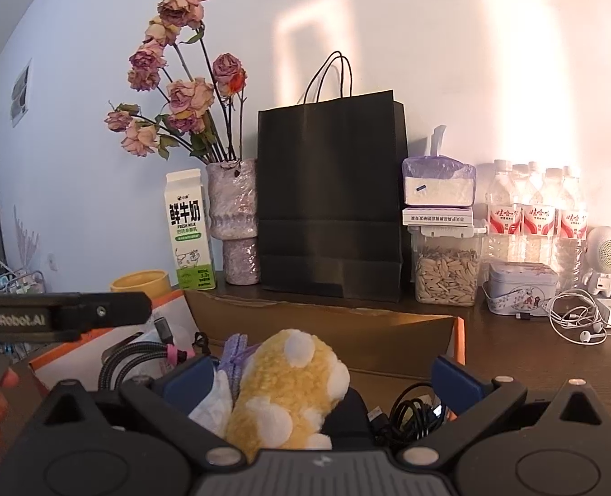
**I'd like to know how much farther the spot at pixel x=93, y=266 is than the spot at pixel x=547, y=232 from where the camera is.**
67.2 cm

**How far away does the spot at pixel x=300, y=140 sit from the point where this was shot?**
55.3 cm

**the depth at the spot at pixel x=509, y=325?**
39.1 cm

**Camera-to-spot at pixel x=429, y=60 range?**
51.7 cm

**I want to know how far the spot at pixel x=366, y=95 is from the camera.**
47.7 cm

